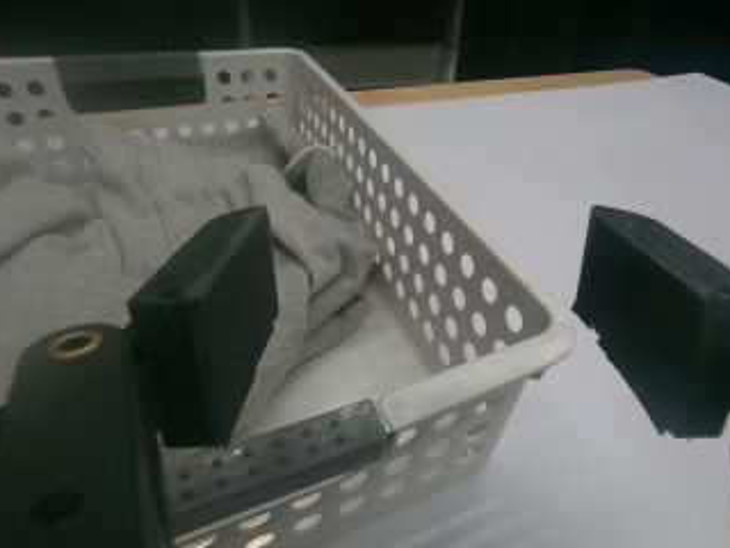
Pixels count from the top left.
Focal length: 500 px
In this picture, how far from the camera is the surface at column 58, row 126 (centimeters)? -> 30.9 cm.
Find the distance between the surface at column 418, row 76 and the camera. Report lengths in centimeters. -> 186.8 cm.
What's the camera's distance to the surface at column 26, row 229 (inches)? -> 8.2 in.
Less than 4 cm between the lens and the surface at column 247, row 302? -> No.
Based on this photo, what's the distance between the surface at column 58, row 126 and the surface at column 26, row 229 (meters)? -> 0.131 m.
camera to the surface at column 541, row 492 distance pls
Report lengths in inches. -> 7.3 in.
